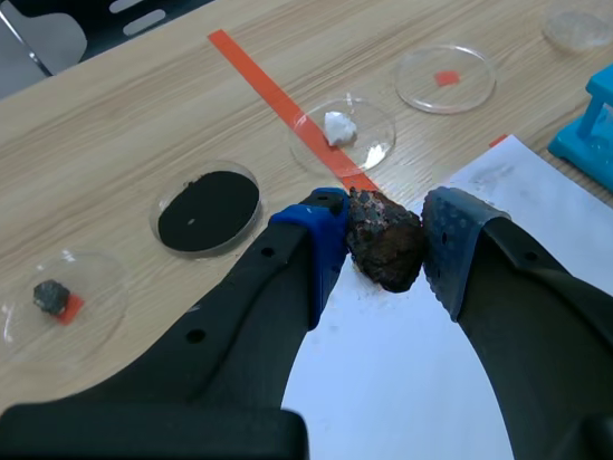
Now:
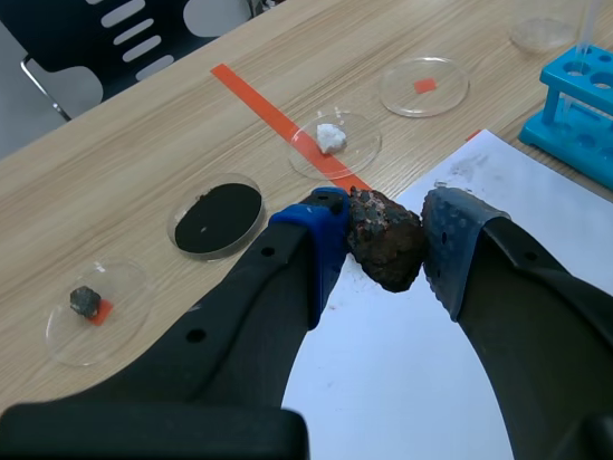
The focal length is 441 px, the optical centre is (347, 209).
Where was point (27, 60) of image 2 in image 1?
[1, 1]
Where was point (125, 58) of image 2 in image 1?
[112, 9]
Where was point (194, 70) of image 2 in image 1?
[189, 35]
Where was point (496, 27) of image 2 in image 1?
[527, 18]
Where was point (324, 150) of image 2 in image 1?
[331, 141]
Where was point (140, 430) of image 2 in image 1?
on the gripper
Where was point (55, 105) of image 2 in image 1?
[31, 55]
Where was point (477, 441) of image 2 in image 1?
out of view
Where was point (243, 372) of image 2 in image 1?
on the gripper
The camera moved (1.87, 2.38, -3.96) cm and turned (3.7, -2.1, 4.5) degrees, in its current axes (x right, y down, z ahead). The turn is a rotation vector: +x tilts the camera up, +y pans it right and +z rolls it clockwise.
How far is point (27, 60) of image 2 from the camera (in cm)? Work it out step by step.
Same point in image 1: (1, 1)
Lens distortion: small
With the camera's turn undone = (1, 1) rotated by (-3.7, 2.1, -4.5) degrees = (21, 65)
Shift in x = 21 - 27 = -6 px, too small to triangulate
Depth by eye ≈ 89.8 cm
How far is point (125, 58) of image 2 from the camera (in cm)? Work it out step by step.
Same point in image 1: (112, 9)
Lens distortion: small
With the camera's turn undone = (112, 9) rotated by (-3.7, 2.1, -4.5) degrees = (125, 63)
Shift in y = 63 - 58 = 5 px, too small to triangulate
Depth by eye ≈ 109.8 cm
